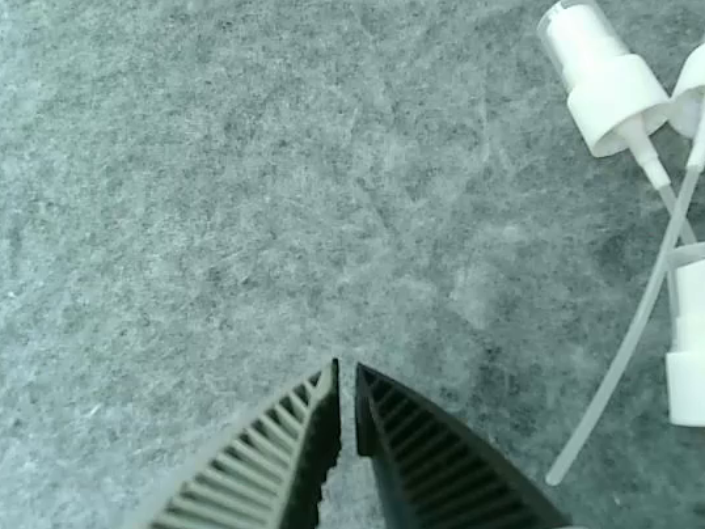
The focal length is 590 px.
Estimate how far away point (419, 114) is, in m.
0.18
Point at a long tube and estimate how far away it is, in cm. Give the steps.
Pixel: (612, 376)
Edges: (559, 482), (699, 176)
Span in the image = √((699 − 559)² + (482 − 176)²) = 337 px
Real span ≈ 9.3 cm
Depth = focal length × real span ÷ span in the image = 590 × 9.3 ÷ 337 = 16.3 cm
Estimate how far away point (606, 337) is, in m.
0.16
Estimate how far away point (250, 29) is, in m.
0.20
